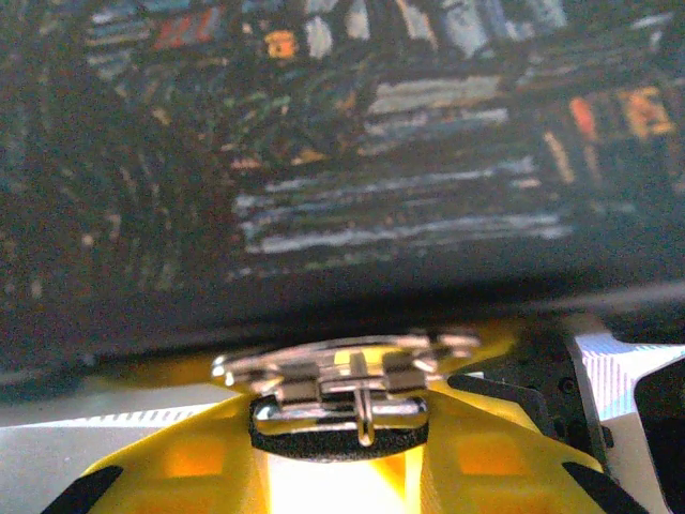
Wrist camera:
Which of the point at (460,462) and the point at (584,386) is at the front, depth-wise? point at (460,462)
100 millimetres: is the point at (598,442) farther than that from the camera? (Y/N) Y
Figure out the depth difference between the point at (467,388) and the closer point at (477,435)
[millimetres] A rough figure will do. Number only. 67
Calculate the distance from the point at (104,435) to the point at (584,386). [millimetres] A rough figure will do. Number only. 414
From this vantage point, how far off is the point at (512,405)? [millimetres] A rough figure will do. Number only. 138
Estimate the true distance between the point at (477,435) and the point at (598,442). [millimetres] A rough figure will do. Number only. 110
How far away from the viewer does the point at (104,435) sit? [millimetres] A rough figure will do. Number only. 397
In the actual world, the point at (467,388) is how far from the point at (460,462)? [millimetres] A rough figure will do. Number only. 79
